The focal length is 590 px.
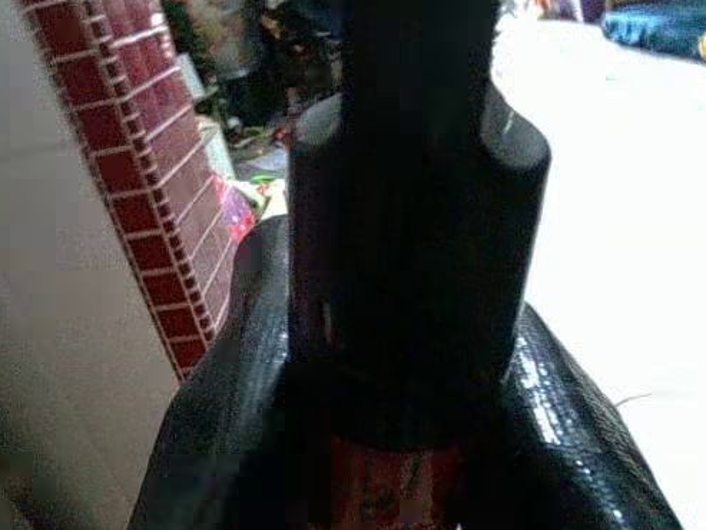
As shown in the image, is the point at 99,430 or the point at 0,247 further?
the point at 99,430

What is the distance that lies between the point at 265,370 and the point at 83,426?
875 millimetres

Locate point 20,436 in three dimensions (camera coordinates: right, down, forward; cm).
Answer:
(-48.6, 25.0, 84.8)

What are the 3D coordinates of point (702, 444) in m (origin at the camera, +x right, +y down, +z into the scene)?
(0.575, 0.295, 0.987)

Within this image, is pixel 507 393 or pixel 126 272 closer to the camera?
pixel 507 393

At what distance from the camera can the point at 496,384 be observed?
6.2 centimetres

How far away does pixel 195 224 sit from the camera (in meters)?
0.718

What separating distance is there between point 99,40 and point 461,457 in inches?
23.06

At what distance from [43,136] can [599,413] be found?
0.635 metres

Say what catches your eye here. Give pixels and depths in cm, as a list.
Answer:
- red dustpan handle (384,513): 7.1 cm

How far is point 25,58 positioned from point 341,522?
59.9cm

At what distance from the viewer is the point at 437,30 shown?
2.09 inches

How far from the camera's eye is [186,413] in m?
0.060

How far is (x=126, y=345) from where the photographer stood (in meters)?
0.732

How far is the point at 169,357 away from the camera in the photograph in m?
0.737

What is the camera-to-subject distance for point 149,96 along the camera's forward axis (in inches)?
25.10

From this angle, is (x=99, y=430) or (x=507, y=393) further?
(x=99, y=430)

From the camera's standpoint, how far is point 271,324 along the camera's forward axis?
6.8cm
